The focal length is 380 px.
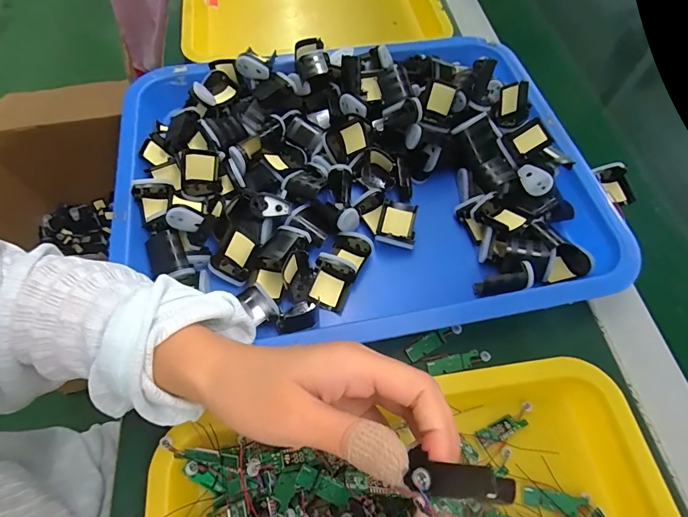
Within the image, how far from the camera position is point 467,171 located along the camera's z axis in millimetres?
380

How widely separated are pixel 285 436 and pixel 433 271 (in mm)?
234

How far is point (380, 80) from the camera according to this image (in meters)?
0.38

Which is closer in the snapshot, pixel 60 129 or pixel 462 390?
pixel 462 390

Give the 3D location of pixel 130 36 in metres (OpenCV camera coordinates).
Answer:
(-0.601, -0.626, 1.076)

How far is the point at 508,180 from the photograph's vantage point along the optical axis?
358 millimetres

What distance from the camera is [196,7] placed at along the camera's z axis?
1.667ft

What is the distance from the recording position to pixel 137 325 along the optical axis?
0.20 metres

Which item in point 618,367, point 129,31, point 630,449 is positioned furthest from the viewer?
point 129,31

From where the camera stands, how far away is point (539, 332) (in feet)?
1.08

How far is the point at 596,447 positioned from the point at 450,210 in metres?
0.22

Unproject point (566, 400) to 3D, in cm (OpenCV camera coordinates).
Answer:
(16.7, 10.7, 28.5)

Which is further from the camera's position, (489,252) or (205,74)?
(205,74)

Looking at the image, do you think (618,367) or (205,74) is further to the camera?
(205,74)

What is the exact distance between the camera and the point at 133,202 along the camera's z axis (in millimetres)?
334

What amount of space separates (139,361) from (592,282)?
1.076 feet

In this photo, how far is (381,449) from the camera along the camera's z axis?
0.498 ft

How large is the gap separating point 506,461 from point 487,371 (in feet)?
0.22

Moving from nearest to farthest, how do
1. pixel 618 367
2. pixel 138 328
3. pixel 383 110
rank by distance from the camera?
pixel 138 328, pixel 618 367, pixel 383 110

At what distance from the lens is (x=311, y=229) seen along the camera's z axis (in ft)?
1.12

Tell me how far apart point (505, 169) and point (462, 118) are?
2.60 inches

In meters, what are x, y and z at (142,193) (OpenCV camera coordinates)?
(-0.179, -0.057, 0.338)

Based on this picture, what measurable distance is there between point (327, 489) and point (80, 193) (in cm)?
107.9
